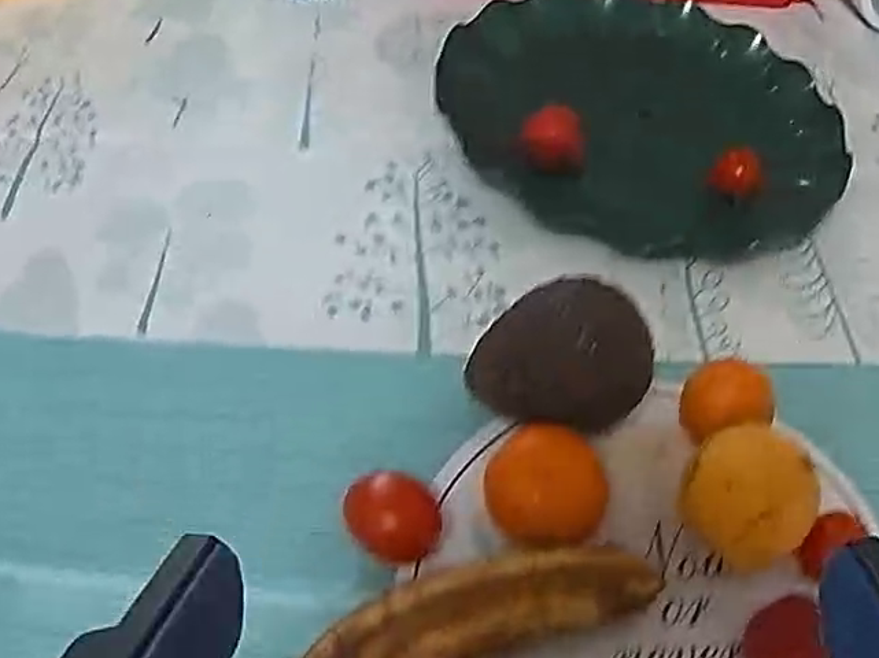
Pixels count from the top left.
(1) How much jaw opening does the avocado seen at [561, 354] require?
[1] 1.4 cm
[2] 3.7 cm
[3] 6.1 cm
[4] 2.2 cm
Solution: 3
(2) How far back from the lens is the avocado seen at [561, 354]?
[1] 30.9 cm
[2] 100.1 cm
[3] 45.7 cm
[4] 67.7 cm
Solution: 1
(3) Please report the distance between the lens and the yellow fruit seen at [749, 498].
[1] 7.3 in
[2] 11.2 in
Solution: 2
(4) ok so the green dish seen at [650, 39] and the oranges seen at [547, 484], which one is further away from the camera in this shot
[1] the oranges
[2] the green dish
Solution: 2
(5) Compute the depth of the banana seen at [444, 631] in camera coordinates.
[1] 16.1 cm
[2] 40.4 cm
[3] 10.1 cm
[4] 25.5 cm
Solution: 4
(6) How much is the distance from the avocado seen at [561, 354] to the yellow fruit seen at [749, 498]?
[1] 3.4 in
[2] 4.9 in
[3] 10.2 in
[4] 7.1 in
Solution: 1
